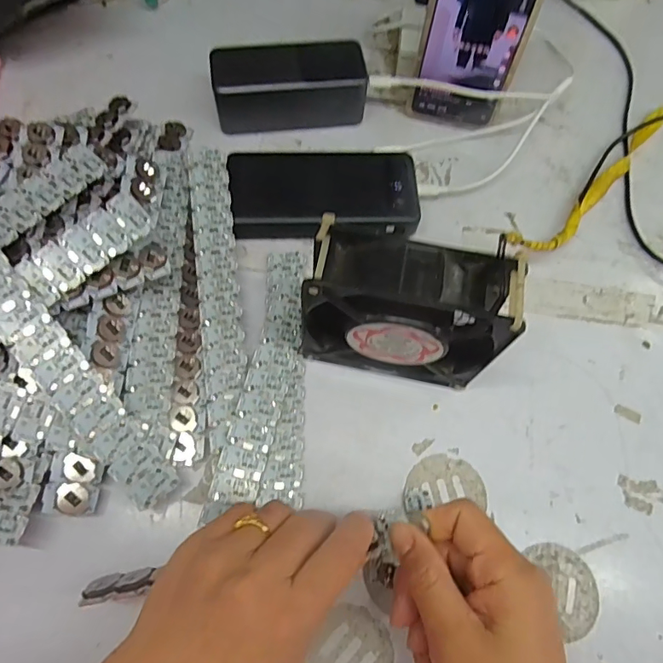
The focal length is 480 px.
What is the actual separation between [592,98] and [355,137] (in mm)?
245

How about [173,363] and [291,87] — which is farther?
[291,87]

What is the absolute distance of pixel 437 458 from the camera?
1.104 feet

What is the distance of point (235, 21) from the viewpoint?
20.05 inches

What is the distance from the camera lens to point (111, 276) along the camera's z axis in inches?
12.55

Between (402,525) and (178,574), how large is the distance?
0.387 feet

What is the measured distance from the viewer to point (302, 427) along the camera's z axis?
0.34 meters

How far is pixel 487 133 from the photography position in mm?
450

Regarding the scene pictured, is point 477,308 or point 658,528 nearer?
point 477,308

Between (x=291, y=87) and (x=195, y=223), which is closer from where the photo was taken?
(x=195, y=223)

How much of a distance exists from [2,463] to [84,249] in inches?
5.38

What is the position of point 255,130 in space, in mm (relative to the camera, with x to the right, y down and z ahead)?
(-69, -183, 440)

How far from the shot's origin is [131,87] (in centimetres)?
46.2

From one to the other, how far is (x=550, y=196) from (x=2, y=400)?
1.466 feet

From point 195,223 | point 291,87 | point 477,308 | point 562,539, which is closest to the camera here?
point 477,308

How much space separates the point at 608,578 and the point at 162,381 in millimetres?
321

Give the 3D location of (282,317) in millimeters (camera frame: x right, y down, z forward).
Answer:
(-36, -10, 356)

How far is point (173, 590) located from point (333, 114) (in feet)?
1.28

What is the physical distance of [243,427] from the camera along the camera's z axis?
1.060 feet

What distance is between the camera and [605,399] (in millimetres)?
360

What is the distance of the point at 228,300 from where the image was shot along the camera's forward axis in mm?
355

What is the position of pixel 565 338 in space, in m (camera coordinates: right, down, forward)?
(0.181, 0.006, 0.376)

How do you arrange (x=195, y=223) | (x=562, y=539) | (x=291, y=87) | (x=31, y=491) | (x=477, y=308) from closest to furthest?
(x=477, y=308)
(x=31, y=491)
(x=562, y=539)
(x=195, y=223)
(x=291, y=87)
